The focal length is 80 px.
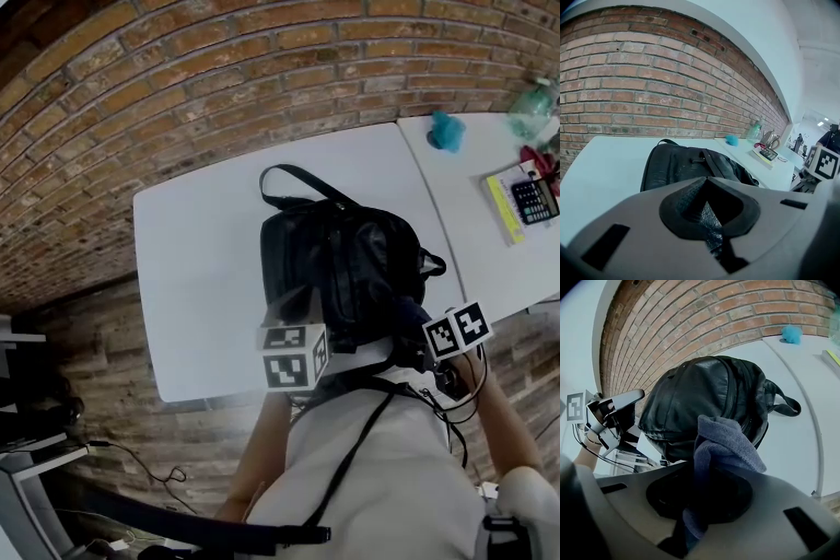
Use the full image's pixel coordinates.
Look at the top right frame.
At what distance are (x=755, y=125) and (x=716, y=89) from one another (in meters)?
0.60

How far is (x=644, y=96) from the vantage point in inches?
13.25

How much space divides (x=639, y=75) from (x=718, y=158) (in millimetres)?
492

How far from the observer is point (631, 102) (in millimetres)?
321

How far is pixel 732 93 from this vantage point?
0.53m

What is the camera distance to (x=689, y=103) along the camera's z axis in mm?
450

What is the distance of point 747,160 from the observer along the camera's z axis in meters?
0.48

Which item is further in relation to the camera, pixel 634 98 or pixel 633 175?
pixel 634 98

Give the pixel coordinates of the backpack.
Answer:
[689, 166]

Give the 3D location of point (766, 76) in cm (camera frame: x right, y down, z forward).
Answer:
(58.5, -57.7, 49.4)

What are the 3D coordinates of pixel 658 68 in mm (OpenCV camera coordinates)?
(-204, -339, 294)

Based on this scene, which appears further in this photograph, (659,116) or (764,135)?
(764,135)

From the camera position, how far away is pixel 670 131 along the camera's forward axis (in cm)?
48.3

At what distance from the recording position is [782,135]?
1.98 metres

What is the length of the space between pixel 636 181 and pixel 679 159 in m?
0.19

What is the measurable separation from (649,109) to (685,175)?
39.5cm

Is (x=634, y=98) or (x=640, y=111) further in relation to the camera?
(x=640, y=111)

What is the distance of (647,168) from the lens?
0.14 m
